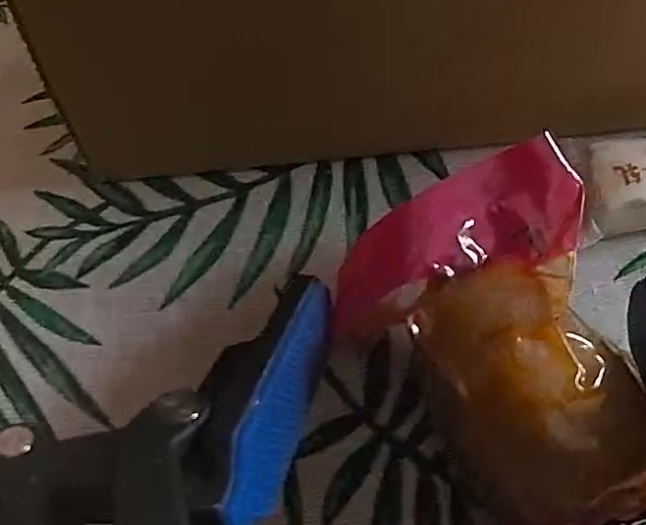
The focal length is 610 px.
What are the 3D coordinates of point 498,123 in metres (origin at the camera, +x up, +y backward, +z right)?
(0.036, -0.148, 0.045)

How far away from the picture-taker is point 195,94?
0.132 m

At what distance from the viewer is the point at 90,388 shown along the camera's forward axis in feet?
0.438

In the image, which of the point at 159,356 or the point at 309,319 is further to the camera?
the point at 159,356

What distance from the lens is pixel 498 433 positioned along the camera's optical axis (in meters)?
0.098

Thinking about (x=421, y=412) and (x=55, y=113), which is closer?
(x=421, y=412)

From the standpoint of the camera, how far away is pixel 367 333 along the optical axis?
0.126 m

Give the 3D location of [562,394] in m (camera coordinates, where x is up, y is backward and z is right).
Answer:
(-0.023, -0.094, 0.038)

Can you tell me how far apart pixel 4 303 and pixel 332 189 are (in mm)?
95

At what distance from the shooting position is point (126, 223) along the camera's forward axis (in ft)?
0.507

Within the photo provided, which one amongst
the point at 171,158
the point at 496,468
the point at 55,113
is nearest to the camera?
the point at 496,468

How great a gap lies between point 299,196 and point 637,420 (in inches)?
3.82

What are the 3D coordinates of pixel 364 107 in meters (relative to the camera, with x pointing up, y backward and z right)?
(0.036, -0.139, 0.009)

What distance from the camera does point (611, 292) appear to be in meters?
0.134

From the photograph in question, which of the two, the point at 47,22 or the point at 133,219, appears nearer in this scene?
the point at 47,22

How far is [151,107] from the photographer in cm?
13.5

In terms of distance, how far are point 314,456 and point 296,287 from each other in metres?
0.037

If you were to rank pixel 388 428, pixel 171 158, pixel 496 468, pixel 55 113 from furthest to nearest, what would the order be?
1. pixel 55 113
2. pixel 171 158
3. pixel 388 428
4. pixel 496 468

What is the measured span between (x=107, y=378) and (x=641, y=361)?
0.375 ft

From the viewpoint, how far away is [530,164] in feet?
0.382

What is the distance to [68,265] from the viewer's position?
0.490ft

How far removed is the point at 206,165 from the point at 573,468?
11.3cm

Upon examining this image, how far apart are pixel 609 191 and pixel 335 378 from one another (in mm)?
79
